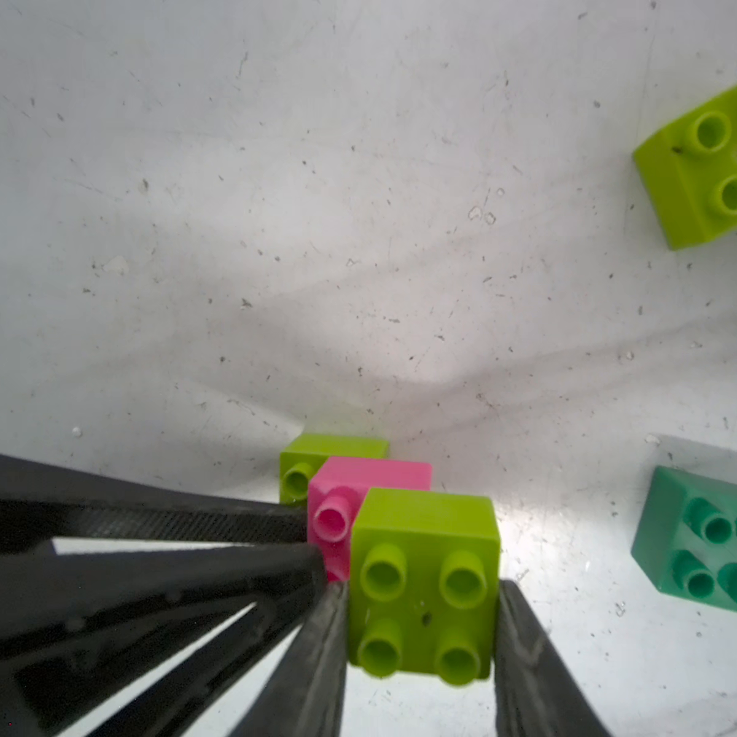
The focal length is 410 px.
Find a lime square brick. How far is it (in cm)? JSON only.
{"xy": [425, 543], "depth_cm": 8.5}
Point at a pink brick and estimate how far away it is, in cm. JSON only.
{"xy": [347, 477], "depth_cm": 11.1}
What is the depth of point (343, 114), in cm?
13.2
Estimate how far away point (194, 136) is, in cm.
13.6
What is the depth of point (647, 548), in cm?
13.2
